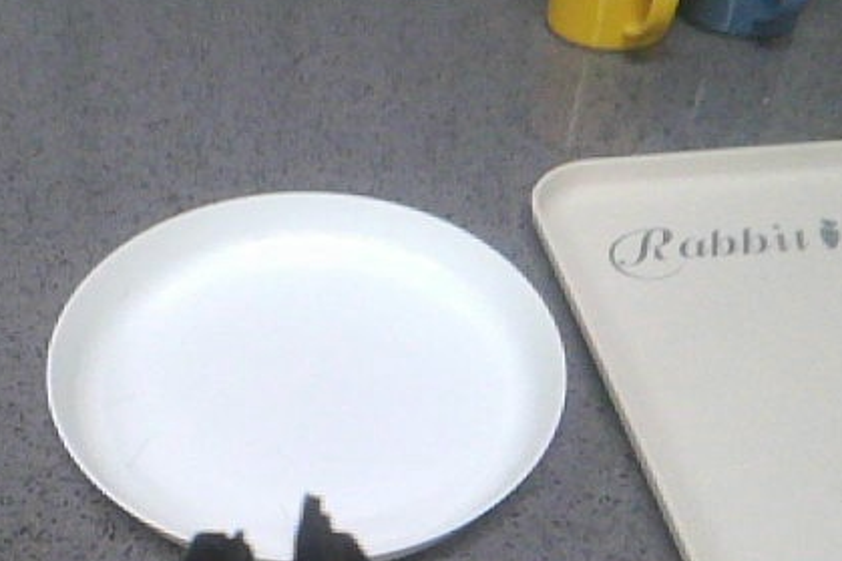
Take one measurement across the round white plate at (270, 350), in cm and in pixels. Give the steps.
True size ≈ 18.1 cm
Edge pixels: (49, 398), (563, 357)
Apparent size = √((563 - 49)² + (398 - 357)²) = 516 px
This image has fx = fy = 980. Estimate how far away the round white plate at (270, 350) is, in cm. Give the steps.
Depth = focal length × true size / apparent size = 980 × 18.1 / 516 = 34.4 cm
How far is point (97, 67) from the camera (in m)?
0.540
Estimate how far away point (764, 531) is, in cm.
31.2
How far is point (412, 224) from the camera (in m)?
0.409
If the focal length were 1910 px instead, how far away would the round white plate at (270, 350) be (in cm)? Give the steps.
Depth = focal length × true size / apparent size = 1910 × 18.1 / 516 = 67.0 cm
